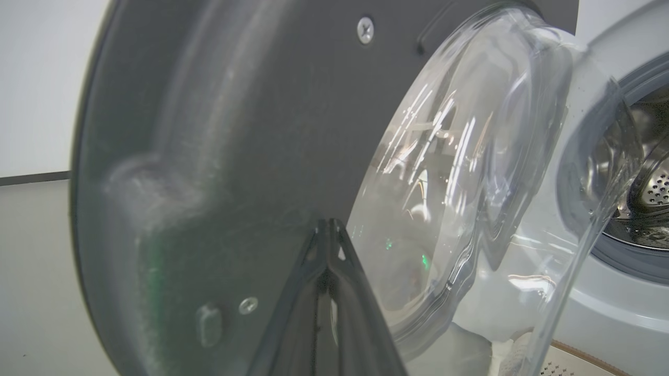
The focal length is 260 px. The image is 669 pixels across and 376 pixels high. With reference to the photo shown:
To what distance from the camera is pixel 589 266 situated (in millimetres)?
382

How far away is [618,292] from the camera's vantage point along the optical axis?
0.371 m

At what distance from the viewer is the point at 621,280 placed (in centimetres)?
36.6

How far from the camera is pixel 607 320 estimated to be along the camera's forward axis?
38.9cm

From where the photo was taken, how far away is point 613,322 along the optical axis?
0.384 metres

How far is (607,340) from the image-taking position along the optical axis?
39.7 cm
